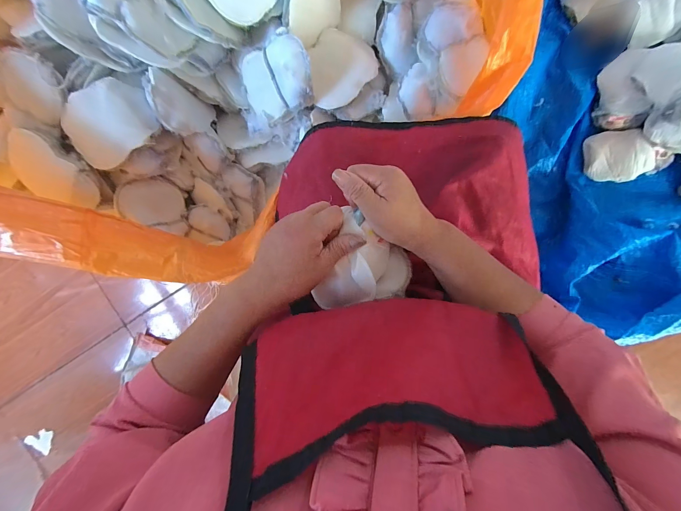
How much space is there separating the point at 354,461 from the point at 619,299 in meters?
0.922

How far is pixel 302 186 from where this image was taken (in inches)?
18.41

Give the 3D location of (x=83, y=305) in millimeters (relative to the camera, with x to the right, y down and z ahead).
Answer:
(-840, 162, 951)

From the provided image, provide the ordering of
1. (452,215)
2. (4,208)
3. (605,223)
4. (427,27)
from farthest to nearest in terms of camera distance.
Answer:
(605,223) → (427,27) → (4,208) → (452,215)

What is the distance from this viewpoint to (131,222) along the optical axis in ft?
1.886

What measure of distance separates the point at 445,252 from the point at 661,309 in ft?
2.559

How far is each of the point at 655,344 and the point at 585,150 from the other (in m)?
0.563

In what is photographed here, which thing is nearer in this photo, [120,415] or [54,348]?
[120,415]

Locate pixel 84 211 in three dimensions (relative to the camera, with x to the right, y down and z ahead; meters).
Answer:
(-0.463, -0.080, 0.526)

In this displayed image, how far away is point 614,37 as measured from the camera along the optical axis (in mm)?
651

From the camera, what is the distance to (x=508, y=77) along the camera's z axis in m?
0.488

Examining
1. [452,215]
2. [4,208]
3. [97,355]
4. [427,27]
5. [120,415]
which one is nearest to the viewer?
[120,415]

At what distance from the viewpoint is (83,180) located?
0.611 meters

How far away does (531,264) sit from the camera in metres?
0.444

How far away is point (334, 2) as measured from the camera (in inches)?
23.18

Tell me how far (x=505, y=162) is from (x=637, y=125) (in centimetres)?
53.5

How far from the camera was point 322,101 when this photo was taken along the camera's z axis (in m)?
0.610

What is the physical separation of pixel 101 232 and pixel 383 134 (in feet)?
1.732

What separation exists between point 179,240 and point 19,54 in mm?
449

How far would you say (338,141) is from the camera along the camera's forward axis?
0.465m

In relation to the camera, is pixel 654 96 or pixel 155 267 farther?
pixel 654 96

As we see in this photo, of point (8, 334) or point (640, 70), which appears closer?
point (640, 70)

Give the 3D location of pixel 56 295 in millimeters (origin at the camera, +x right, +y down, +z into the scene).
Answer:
(-954, 132, 979)
